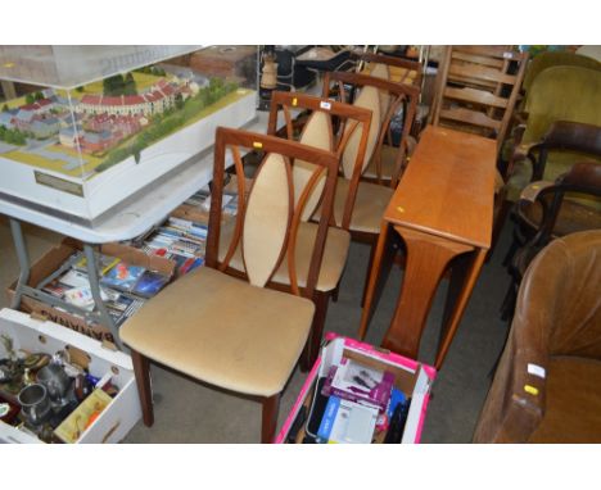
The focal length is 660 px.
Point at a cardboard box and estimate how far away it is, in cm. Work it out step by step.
Pixel: (58, 261)
Opposite edges: (9, 302), (172, 262)
Apparent size = sqrt((172 - 9)**2 + (302 - 262)**2) = 168 px
Real size ~ 49.6 cm
Distance = focal length * real size / apparent size = 660 * 49.6 / 168 = 194.9 cm
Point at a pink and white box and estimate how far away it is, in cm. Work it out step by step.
Pixel: (376, 359)
Opposite edges: (308, 373), (430, 386)
Apparent size = sqrt((430 - 308)**2 + (386 - 373)**2) = 123 px
Real size ~ 32.8 cm
Distance = focal length * real size / apparent size = 660 * 32.8 / 123 = 176.0 cm
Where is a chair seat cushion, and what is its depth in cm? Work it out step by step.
Pixel: (222, 331)
Opposite edges: (127, 321), (304, 341)
Apparent size = sqrt((304 - 127)**2 + (341 - 321)**2) = 178 px
Real size ~ 42.3 cm
Distance = focal length * real size / apparent size = 660 * 42.3 / 178 = 156.8 cm
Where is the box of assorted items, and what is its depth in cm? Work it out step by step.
Pixel: (76, 291)
Opposite edges: (8, 295), (174, 273)
Apparent size = sqrt((174 - 8)**2 + (295 - 273)**2) = 167 px
Real size ~ 49.4 cm
Distance = focal length * real size / apparent size = 660 * 49.4 / 167 = 195.2 cm
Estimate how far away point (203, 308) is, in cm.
161.2
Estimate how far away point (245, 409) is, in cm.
183.6
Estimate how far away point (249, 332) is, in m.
1.565
